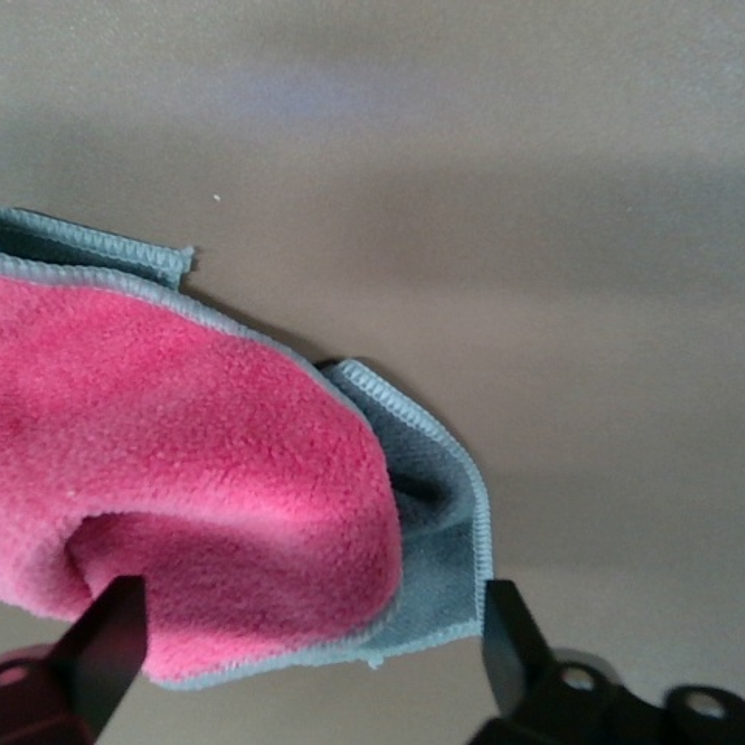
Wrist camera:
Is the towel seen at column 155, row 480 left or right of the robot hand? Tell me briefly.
Hmm, left.
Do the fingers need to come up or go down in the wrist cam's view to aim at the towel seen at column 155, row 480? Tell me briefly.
In the picture, up.
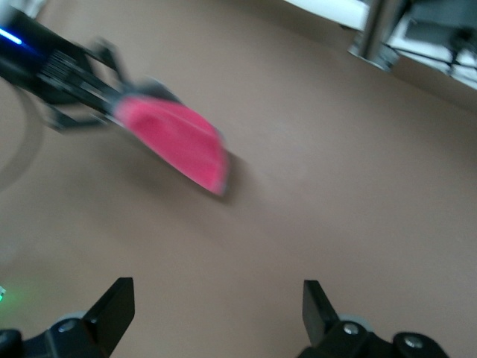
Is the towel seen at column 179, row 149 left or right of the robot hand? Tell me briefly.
Hmm, left.
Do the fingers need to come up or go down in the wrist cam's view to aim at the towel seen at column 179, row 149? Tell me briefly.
In the picture, up.
